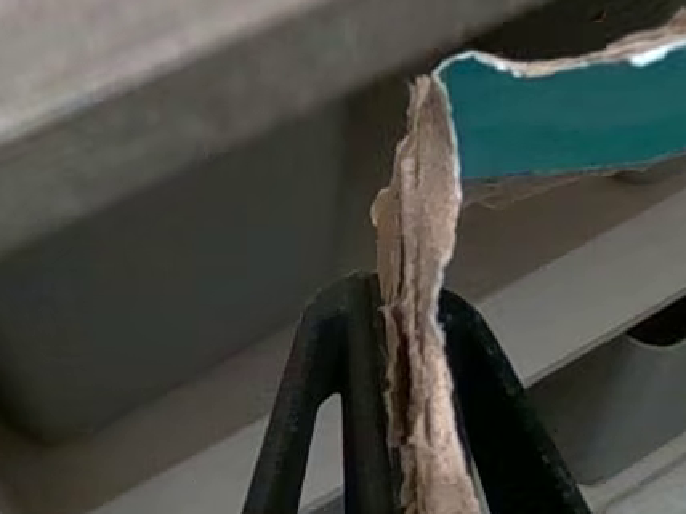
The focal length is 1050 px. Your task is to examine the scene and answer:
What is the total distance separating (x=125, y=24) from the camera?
0.27m

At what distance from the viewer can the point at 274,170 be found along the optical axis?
1.884ft

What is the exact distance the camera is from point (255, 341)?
2.315 ft

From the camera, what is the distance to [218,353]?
0.69 meters

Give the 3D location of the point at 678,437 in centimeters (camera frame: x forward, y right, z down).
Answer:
(113.0, 36.2, 19.7)

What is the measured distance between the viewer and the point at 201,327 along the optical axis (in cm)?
65.0

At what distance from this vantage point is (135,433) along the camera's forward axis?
67.6cm

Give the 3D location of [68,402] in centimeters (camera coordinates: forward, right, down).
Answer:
(62.2, -16.8, 8.9)

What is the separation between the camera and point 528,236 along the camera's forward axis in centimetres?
77.8

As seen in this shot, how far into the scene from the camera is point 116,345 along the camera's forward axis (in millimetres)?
607

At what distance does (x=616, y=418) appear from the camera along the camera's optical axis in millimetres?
965
